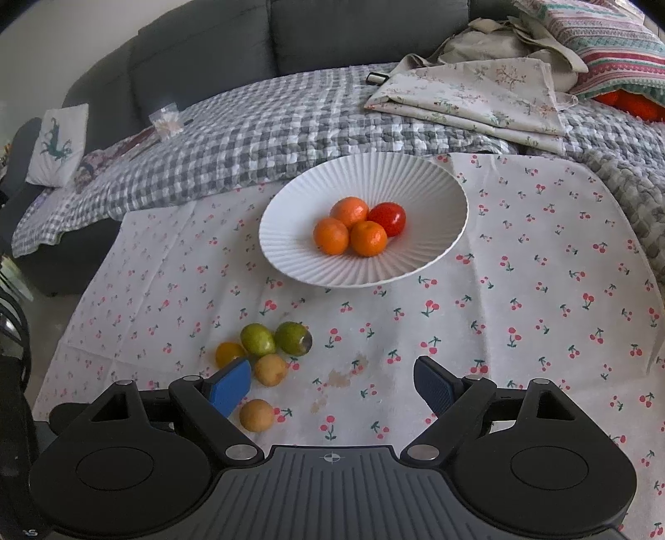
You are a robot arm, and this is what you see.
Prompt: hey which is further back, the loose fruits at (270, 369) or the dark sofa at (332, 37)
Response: It's the dark sofa.

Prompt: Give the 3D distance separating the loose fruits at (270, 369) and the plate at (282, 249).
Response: Around 12.1 cm, point to point.

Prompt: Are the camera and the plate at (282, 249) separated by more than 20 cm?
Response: Yes

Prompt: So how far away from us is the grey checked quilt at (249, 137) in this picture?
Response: Somewhere near 44.9 cm.

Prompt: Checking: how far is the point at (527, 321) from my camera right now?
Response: Close to 22.5 cm.

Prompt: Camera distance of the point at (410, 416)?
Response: Estimated at 20.5 cm.

